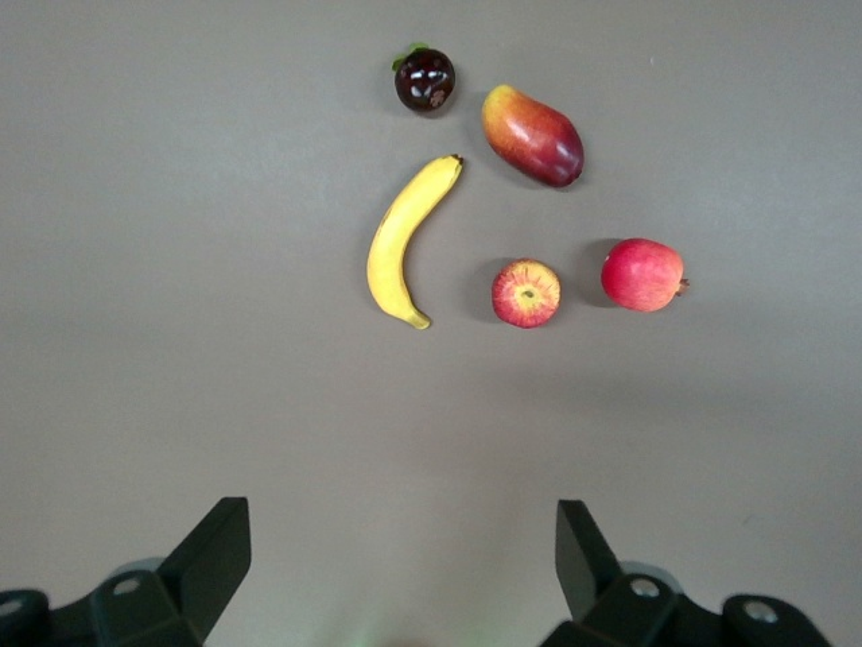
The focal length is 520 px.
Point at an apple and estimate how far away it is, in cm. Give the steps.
Pixel: (525, 290)
Edges: (525, 259), (525, 328)
Apparent size = 328 - 259 = 69 px
Real size: about 7.0 cm
Depth = focal length * real size / apparent size = 520 * 7.0 / 69 = 52.8 cm
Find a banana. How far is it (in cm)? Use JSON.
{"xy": [433, 182], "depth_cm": 54.1}
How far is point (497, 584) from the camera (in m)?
0.670
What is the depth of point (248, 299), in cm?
61.7
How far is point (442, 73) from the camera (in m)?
0.513
